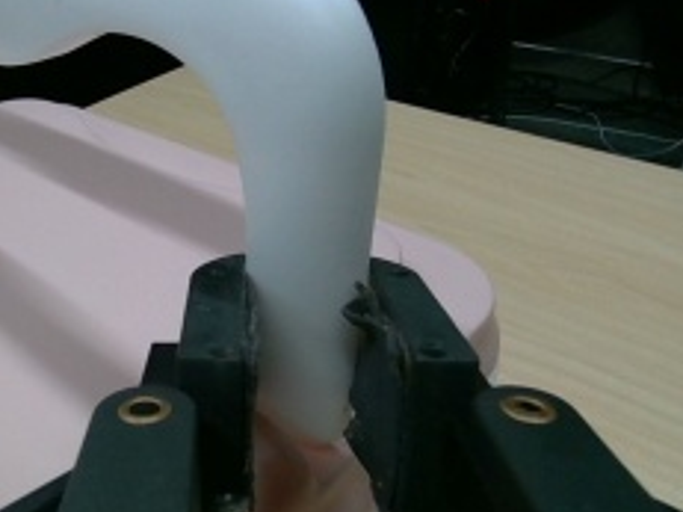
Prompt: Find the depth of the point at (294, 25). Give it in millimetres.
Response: Approximately 76 millimetres

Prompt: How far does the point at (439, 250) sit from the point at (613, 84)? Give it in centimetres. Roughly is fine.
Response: Approximately 213 centimetres

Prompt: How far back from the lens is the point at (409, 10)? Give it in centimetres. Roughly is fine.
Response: Approximately 179 centimetres

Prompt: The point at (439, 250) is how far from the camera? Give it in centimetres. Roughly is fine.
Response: Approximately 18 centimetres

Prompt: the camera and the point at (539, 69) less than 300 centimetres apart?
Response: Yes

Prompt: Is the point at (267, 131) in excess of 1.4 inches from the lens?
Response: Yes

